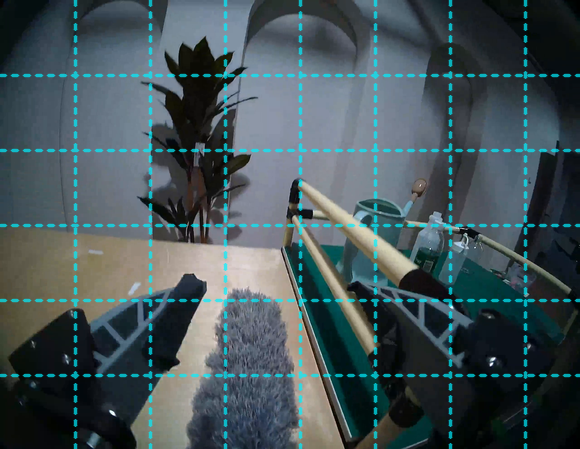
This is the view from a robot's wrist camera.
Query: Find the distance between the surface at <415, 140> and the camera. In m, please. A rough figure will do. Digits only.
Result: 1.8
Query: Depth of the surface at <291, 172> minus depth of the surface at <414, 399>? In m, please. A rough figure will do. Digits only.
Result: 1.5
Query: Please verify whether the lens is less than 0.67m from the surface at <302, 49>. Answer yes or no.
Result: no
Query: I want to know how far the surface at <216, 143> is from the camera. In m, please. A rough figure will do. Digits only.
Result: 1.3
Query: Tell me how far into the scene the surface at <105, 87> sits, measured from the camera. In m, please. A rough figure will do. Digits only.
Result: 1.2
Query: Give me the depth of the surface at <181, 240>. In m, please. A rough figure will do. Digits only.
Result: 1.5
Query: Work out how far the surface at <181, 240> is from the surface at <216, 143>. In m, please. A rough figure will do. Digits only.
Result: 0.7
